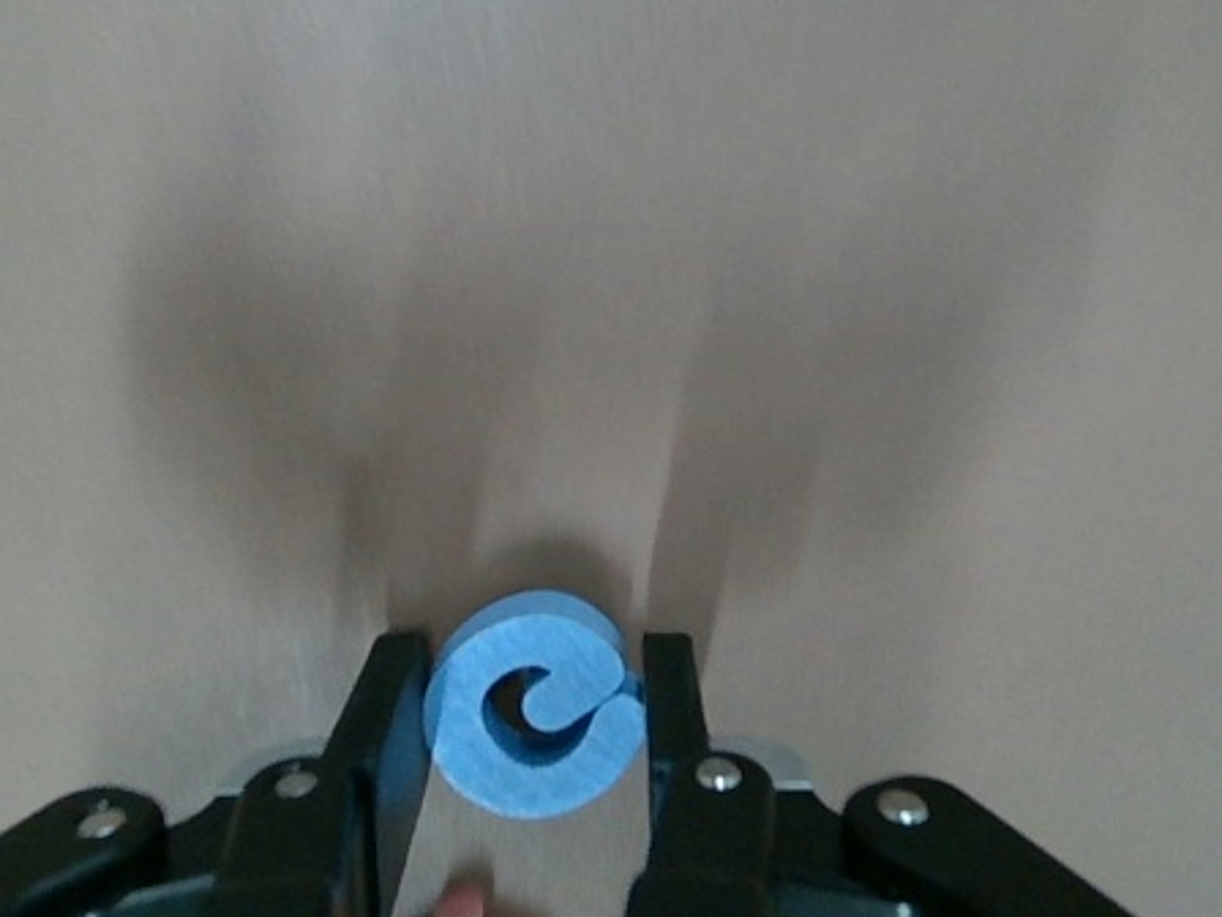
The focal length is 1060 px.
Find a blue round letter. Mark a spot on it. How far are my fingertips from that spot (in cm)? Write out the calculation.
Where the fingertips would meet: at (531, 689), depth ≈ 16.4 cm
Blue round letter: at (530, 702), depth ≈ 14.8 cm
Forward = object depth − fingertip depth = 14.8 − 16.4 = -1.6 cm
Right of the fingertips ≈ 0.1 cm
Down from the fingertips ≈ -0.4 cm
Straight-line distance = √(forward² + right² + down²) = √((-1.6)² + 0.1² + (-0.4)²) = 1.7 cm
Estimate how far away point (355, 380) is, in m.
0.15
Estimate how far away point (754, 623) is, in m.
0.16
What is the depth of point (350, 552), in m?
0.16
